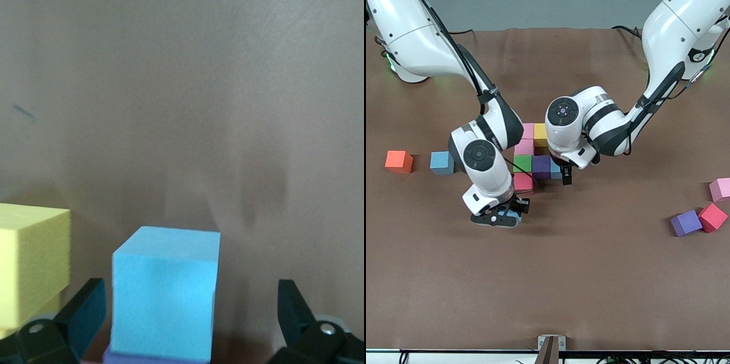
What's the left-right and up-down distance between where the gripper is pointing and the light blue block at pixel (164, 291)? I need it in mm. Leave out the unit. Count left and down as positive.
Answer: [14, -6]
